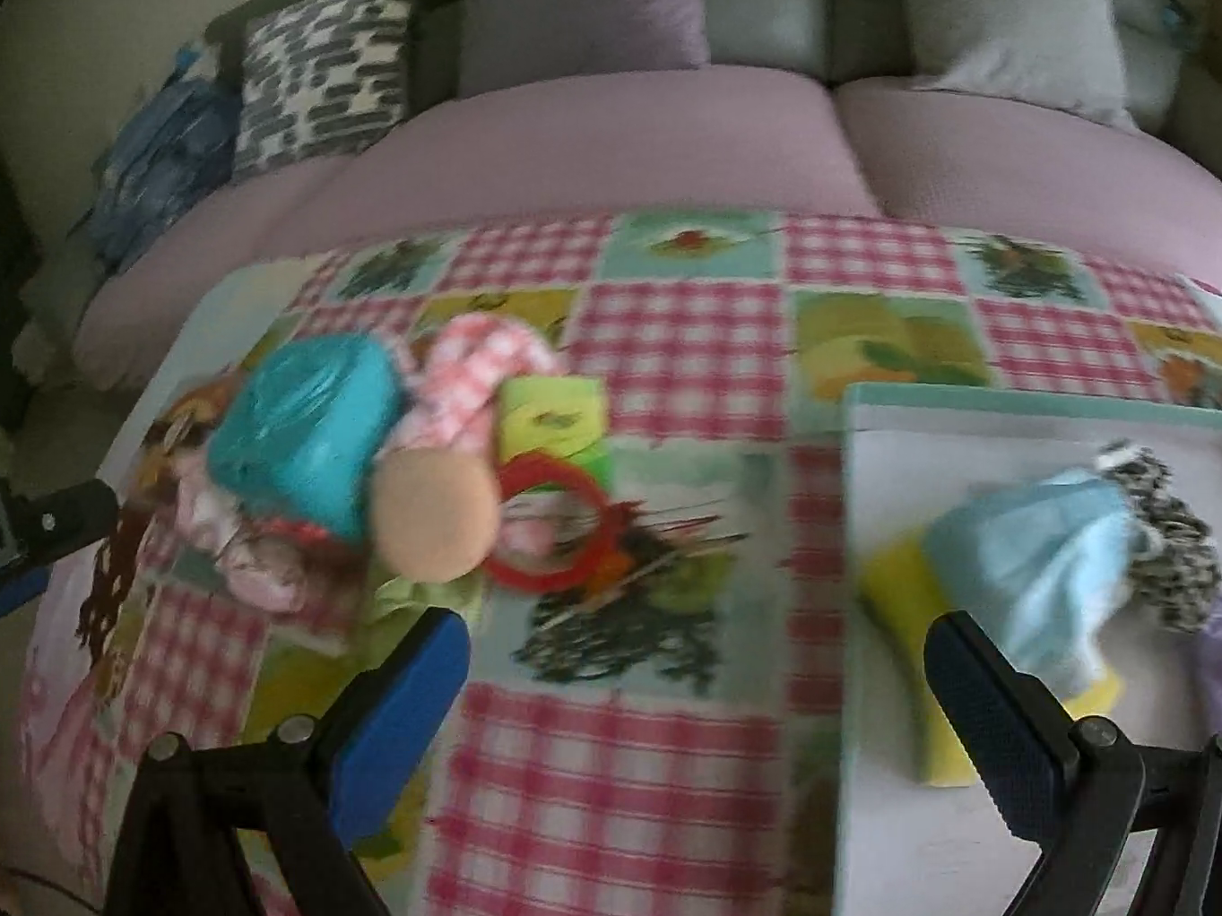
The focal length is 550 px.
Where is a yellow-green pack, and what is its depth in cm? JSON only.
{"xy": [553, 416], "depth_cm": 23.4}
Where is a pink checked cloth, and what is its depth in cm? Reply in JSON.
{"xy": [468, 380], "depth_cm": 22.0}
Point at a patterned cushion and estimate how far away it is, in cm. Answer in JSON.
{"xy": [329, 66], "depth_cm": 63.3}
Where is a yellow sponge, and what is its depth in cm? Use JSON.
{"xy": [903, 582], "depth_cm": 17.3}
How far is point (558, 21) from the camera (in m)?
0.619
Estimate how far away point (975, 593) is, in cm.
14.8
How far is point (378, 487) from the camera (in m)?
0.174
